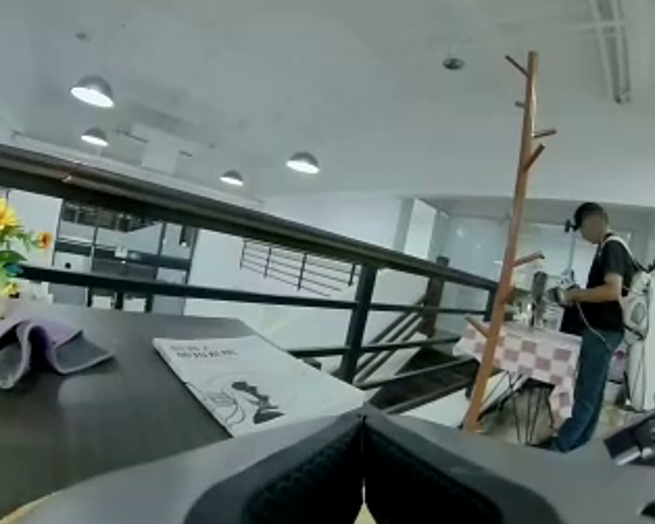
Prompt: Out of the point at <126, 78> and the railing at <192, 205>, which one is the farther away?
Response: Looks like the point at <126, 78>.

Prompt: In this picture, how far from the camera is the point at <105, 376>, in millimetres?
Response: That's 316 millimetres.

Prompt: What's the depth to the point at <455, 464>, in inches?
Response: About 2.7 inches.

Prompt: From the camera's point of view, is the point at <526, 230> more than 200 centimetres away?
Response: yes

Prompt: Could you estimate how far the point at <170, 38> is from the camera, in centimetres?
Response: That's 327.0 centimetres.

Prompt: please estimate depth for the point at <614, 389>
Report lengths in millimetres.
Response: Maybe 2506 millimetres.

